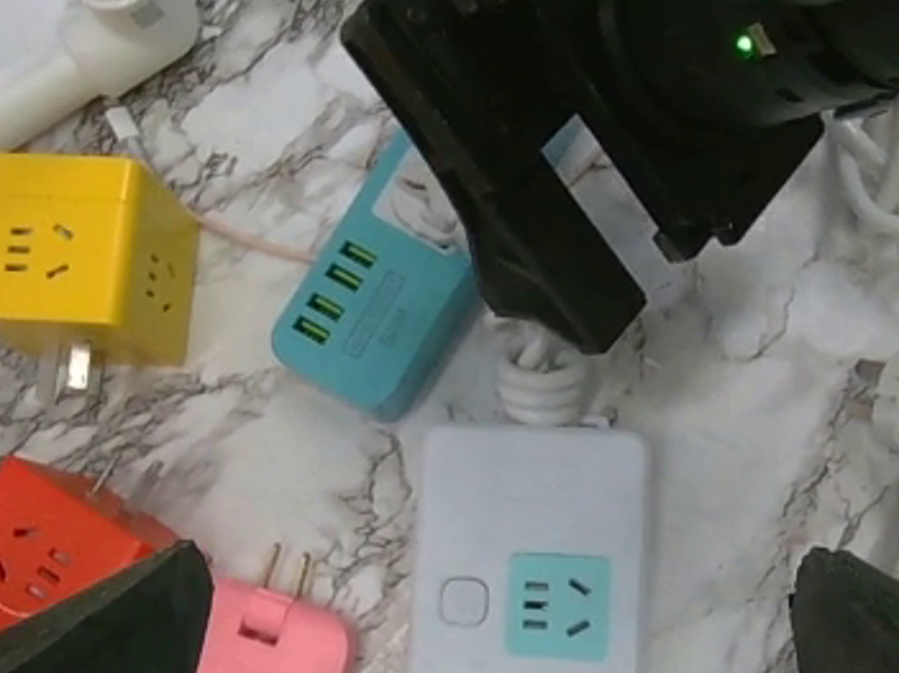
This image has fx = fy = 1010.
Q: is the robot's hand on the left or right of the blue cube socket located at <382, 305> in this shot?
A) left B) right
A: B
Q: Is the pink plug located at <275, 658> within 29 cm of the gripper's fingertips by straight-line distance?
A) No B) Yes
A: B
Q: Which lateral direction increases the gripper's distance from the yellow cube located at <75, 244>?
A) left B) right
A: B
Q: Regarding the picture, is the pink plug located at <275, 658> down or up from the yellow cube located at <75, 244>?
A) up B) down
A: B
